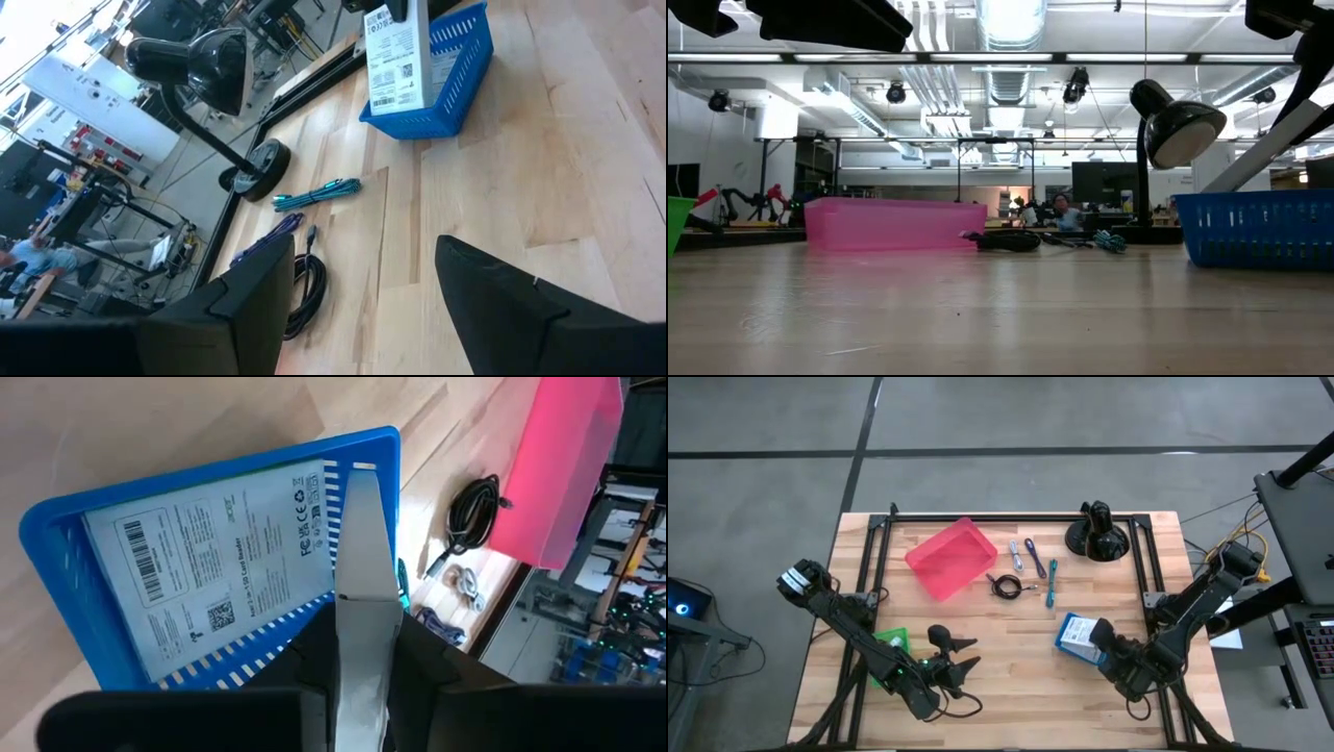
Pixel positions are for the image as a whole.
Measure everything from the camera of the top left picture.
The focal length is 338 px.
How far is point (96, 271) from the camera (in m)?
3.063
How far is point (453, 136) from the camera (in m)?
0.356
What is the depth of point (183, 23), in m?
3.643
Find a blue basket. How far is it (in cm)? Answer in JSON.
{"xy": [446, 102], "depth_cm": 32.8}
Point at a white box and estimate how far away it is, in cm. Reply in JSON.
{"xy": [395, 53], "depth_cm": 34.8}
